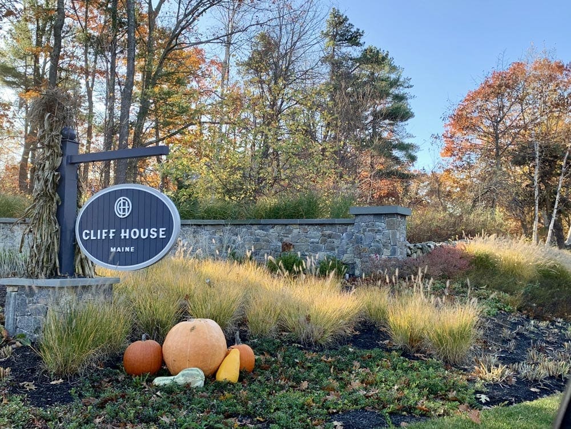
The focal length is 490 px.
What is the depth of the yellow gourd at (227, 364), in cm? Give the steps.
Opposite edges: (231, 348), (231, 383)
Real span ≈ 31.8 cm
Span in the image = 383 - 348 = 35 px
Distance from the camera = focal length × real span / span in the image = 490 × 31.8 / 35 = 445.2 cm
